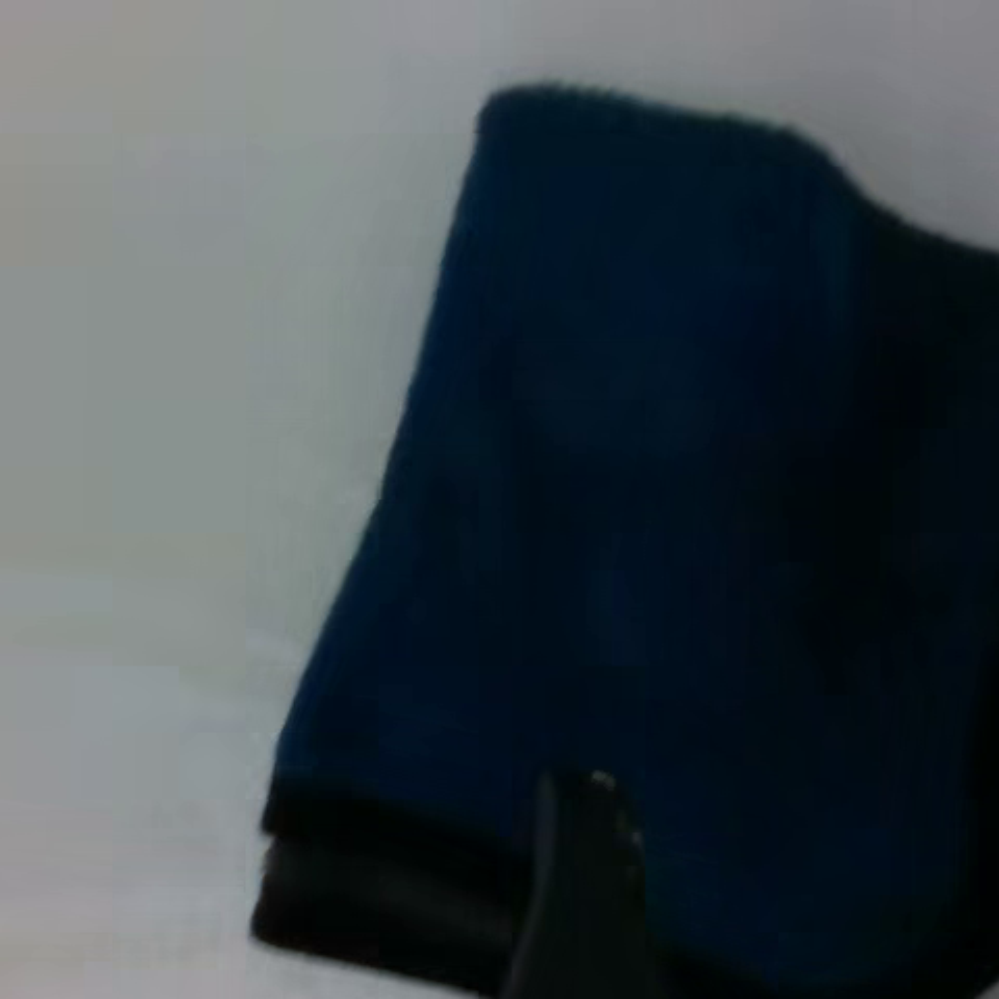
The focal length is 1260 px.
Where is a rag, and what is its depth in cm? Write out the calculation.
Pixel: (692, 521)
Opposite edges: (647, 892), (803, 143)
Apparent span = √((803 - 647)² + (892 - 143)²) = 765 px
True span ≈ 10.4 cm
Depth = focal length · true span / apparent span = 1260 · 10.4 / 765 = 17.1 cm
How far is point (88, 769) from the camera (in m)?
0.191
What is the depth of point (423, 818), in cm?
17.6
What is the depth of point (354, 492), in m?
0.189
